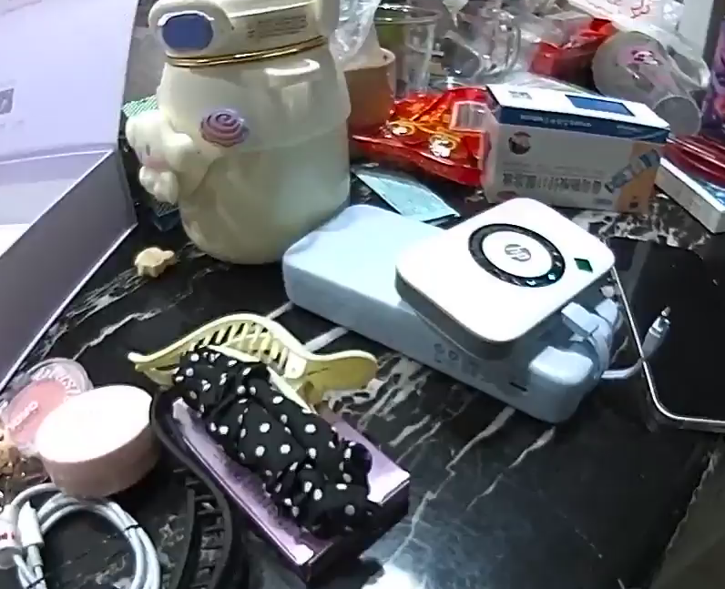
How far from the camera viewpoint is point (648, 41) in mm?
529

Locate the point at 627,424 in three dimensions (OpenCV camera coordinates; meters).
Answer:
(0.116, 0.052, 0.220)

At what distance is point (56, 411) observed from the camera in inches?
7.98

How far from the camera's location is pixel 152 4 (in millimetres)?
321

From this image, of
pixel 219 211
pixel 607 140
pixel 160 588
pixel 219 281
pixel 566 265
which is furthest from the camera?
pixel 607 140

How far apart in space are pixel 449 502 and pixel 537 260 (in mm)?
106

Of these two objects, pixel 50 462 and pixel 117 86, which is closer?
pixel 50 462

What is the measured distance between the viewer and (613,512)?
0.187 meters

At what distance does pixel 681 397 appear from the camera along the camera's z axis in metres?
0.223

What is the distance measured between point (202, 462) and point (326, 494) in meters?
0.058

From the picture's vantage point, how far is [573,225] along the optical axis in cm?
25.4

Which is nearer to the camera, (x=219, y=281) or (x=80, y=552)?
(x=80, y=552)

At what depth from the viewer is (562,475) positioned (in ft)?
0.660

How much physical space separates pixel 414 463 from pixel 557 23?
516mm

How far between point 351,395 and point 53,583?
0.144 m

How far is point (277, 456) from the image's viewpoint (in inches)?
6.54

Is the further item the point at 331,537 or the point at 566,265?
the point at 566,265

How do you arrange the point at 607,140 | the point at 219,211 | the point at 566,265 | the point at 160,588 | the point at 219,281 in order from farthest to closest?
the point at 607,140 > the point at 219,281 > the point at 219,211 > the point at 566,265 > the point at 160,588

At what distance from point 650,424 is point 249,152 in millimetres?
218

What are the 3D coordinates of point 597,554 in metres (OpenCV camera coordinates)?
(0.086, 0.090, 0.173)

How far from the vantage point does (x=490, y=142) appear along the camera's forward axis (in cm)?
35.0

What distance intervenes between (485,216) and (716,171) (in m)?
0.258

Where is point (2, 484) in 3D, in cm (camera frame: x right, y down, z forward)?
(-14.4, 6.7, 17.9)
